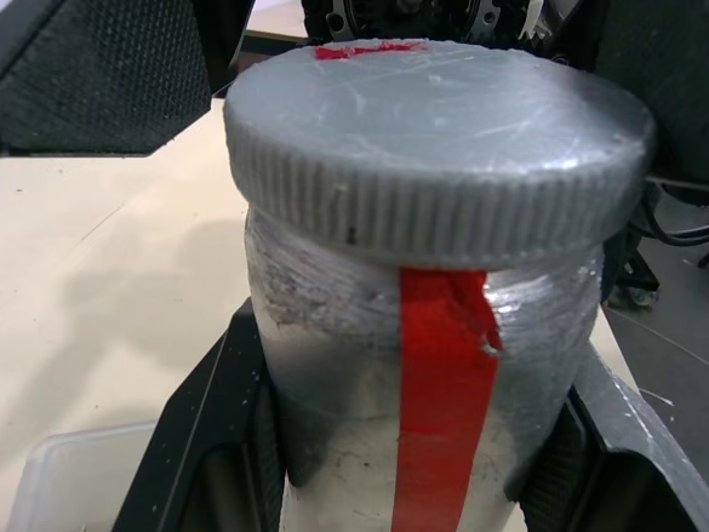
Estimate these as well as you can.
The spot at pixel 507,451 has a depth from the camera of 6.1 centimeters.
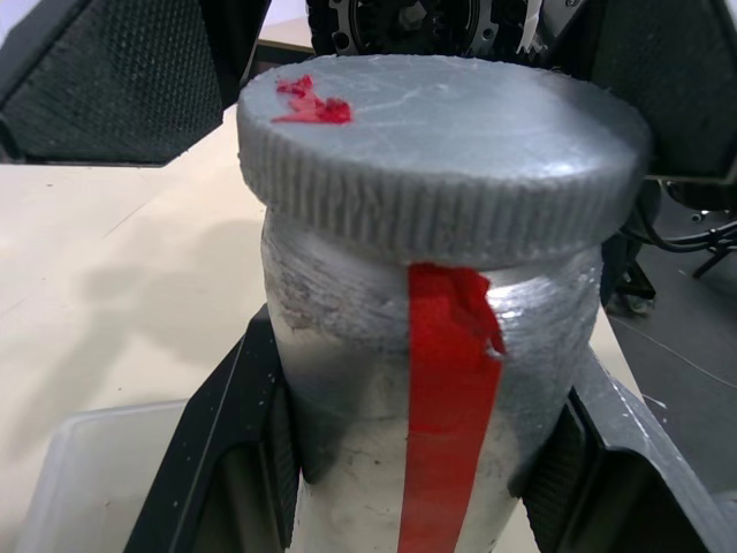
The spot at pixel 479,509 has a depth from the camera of 6.7 centimeters.
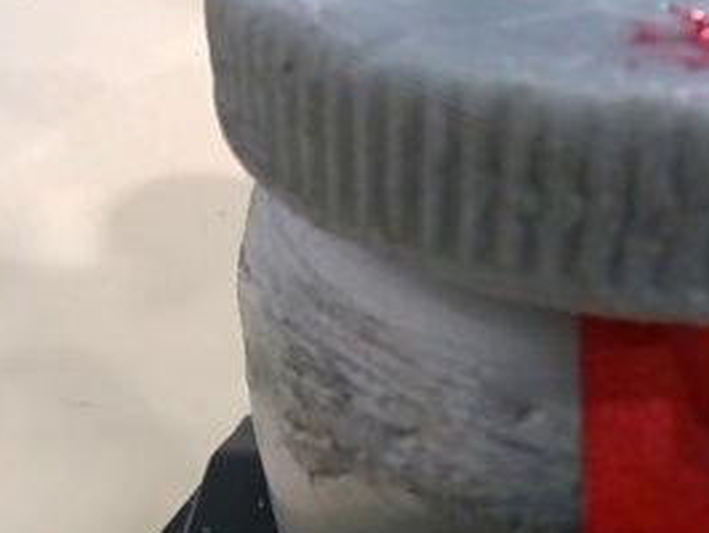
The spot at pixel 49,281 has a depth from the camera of 37.1 centimeters.
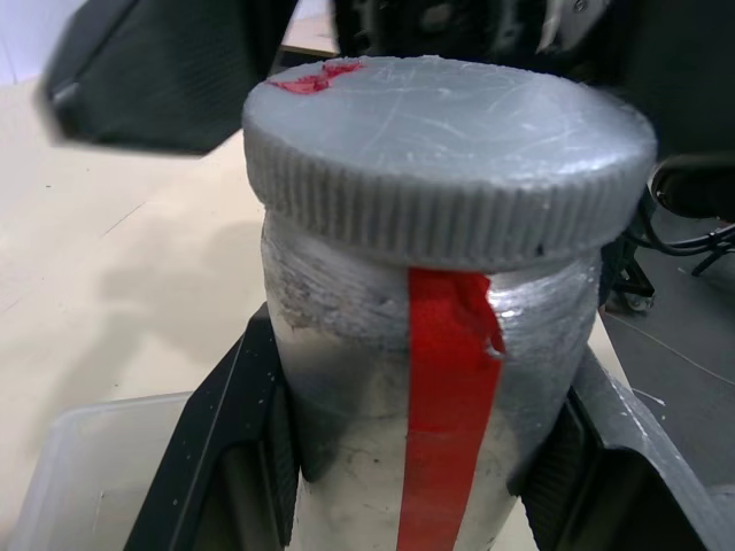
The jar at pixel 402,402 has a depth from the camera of 5.7 centimeters.
